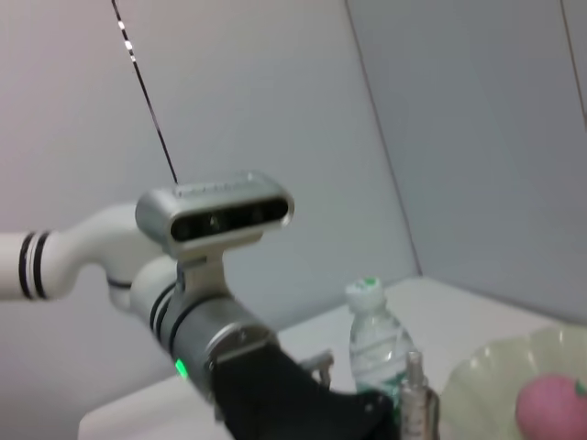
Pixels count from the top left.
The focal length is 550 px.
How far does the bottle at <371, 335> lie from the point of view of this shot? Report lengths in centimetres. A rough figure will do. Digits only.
46
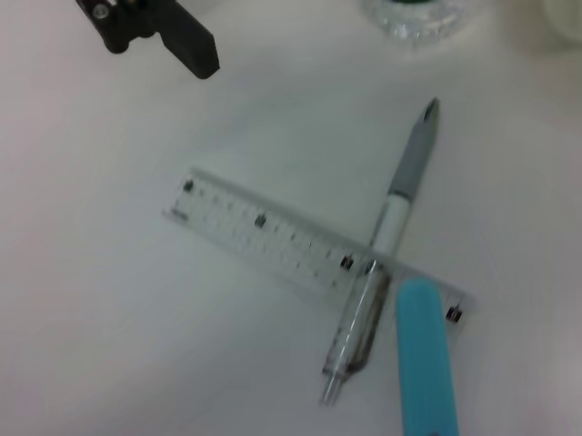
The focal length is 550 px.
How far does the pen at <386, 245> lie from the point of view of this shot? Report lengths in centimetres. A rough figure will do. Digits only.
24
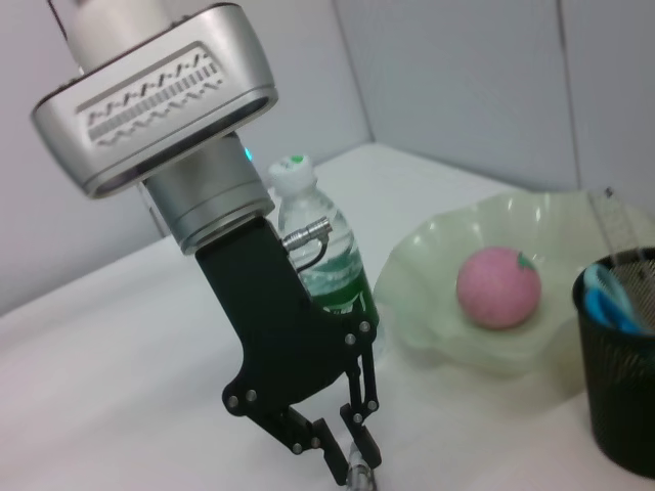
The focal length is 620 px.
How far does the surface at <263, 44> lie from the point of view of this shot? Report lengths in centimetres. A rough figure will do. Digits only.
85
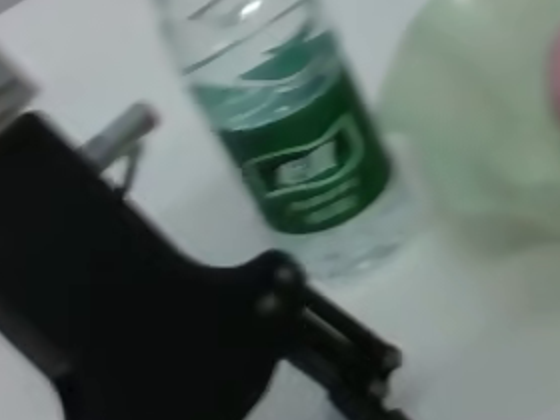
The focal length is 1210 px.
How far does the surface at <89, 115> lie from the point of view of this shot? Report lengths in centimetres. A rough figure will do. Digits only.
68
